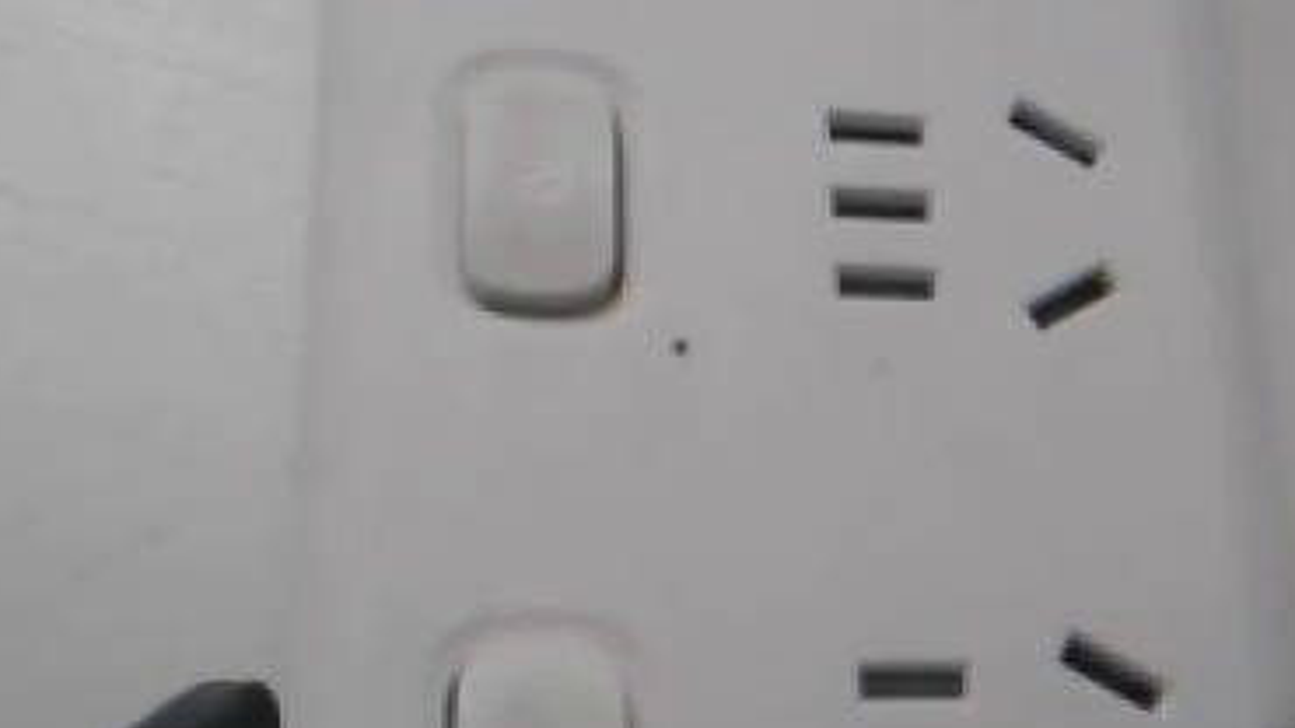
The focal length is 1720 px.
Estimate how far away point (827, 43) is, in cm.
12.9
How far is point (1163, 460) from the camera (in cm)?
12.4
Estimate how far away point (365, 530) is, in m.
0.111
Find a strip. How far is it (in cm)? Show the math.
Pixel: (778, 463)
Edges: (302, 497), (1282, 497)
Size in the image = 1282 - 302 = 980 px
Physical size ≈ 7.0 cm
Distance from the camera = focal length · physical size / size in the image = 1720 · 7.0 / 980 = 12.3 cm
